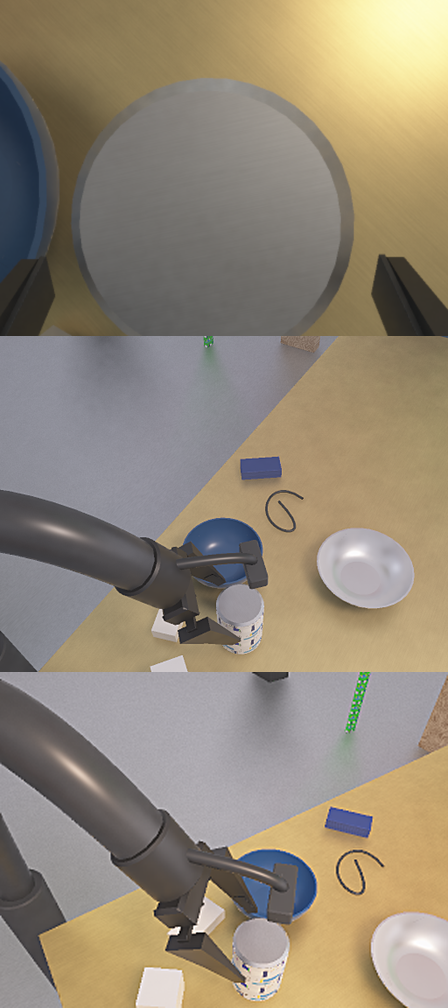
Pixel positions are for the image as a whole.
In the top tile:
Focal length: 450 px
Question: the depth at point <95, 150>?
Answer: Approximately 0.117 m

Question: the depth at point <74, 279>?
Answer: Approximately 0.230 m

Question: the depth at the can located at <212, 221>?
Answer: Approximately 0.113 m

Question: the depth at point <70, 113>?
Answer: Approximately 0.229 m

